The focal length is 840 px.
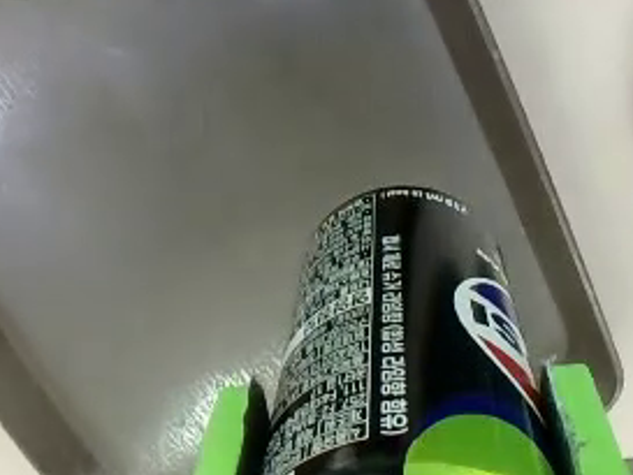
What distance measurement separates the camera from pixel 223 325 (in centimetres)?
38.9

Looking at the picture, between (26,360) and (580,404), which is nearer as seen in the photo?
(580,404)

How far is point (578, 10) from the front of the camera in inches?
12.23

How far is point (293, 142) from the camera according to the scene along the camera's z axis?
34.3 centimetres

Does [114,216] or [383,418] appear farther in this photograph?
[114,216]

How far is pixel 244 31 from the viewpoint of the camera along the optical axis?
32.3cm

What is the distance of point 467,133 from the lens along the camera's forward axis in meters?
0.33

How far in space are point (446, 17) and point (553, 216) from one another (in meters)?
0.10

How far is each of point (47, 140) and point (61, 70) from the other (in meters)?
0.03

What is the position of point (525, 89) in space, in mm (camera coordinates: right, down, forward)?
(84, -59, 327)

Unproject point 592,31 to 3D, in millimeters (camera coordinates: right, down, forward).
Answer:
(109, -81, 314)

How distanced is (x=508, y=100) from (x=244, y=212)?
12.1 centimetres

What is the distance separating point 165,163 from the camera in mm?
353

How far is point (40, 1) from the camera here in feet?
1.07

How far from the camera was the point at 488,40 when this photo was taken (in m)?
0.31

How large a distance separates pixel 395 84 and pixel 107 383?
0.21m

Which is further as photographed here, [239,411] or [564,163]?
[564,163]

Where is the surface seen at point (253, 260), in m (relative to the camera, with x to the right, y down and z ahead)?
(-0.028, 0.010, 0.371)

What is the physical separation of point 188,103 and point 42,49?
6.7 cm

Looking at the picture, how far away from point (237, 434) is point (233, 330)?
0.23 metres

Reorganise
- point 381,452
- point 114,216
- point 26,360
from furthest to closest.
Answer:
point 26,360 → point 114,216 → point 381,452

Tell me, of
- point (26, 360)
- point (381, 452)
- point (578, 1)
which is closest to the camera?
point (381, 452)

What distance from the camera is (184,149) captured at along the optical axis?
0.35m
